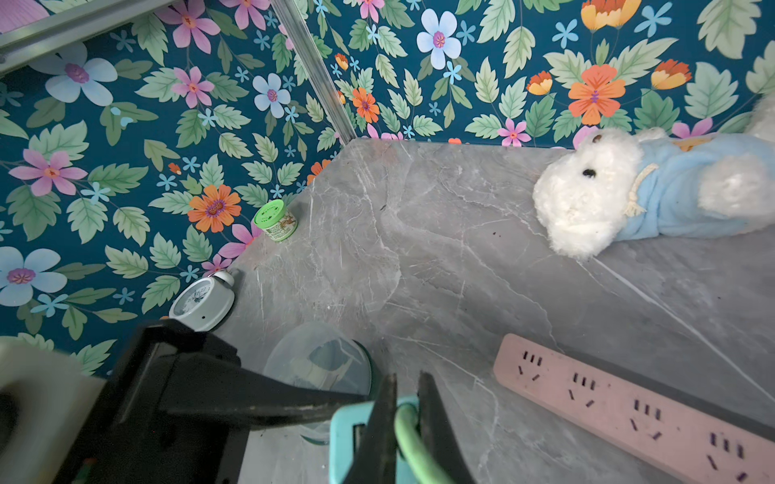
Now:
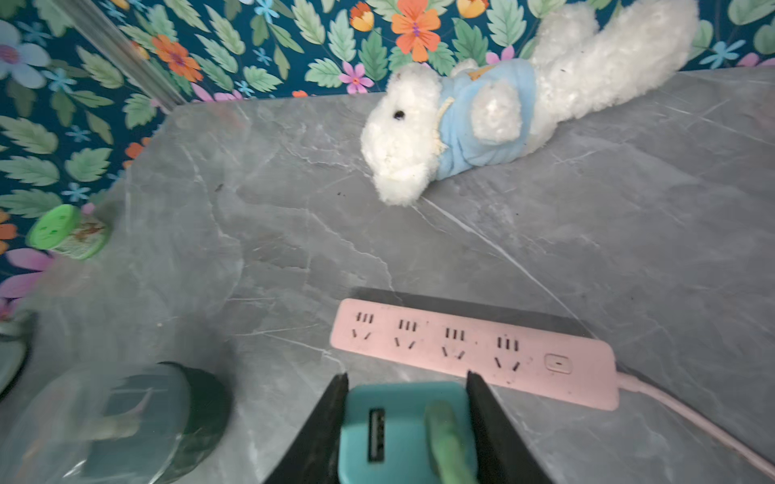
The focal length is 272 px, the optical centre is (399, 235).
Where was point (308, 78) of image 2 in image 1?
[467, 128]
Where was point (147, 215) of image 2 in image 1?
[323, 219]
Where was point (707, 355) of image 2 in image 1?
out of view
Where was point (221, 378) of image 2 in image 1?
[379, 370]
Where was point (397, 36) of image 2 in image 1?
[572, 101]
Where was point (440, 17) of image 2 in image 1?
[626, 87]
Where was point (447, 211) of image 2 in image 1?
[620, 274]
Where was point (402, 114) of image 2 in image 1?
[593, 173]
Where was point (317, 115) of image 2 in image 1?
[473, 161]
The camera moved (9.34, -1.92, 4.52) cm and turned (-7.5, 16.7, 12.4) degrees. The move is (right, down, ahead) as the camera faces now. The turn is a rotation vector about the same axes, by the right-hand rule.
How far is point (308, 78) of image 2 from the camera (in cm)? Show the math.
Match in image 1: (467, 128)
Lens distortion: small, but non-square pixels can throw off triangulation
Depth ≈ 48.5 cm
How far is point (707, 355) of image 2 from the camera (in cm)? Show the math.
Match in image 1: out of view, so can't triangulate
Depth ≈ 20.4 cm
